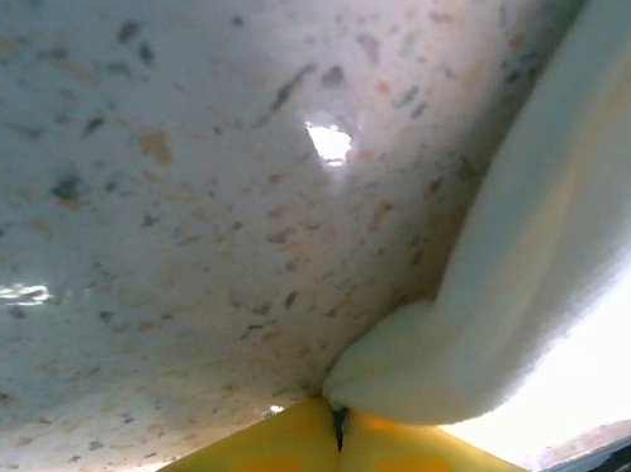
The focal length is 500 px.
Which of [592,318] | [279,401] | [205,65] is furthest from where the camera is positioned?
[279,401]

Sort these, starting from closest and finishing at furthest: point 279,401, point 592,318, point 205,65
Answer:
point 205,65
point 592,318
point 279,401

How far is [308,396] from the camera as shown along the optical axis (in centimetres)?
8.8

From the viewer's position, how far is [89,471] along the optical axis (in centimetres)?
7.7

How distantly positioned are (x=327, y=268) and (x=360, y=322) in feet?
0.054

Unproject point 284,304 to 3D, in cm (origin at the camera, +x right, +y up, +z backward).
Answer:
(-0.4, -0.9, -6.6)

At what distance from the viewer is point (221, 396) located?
7.7 centimetres

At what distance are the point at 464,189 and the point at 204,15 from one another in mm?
39

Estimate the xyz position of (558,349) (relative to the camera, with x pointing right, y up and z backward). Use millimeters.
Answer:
(32, -15, -63)

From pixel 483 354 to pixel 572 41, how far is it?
0.040m

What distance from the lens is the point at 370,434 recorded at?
73mm

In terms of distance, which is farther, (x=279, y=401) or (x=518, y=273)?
(x=279, y=401)

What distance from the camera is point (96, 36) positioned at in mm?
35

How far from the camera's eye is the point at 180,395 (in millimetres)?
72

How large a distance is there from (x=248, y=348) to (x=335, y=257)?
0.019m

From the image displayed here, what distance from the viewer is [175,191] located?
47mm

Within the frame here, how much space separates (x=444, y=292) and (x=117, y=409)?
48mm

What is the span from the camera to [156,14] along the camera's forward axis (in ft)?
0.117

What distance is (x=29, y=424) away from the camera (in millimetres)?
63

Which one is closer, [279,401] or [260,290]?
[260,290]

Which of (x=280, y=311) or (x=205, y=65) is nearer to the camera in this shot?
(x=205, y=65)

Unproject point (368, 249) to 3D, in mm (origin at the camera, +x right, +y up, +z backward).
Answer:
(7, -2, -64)
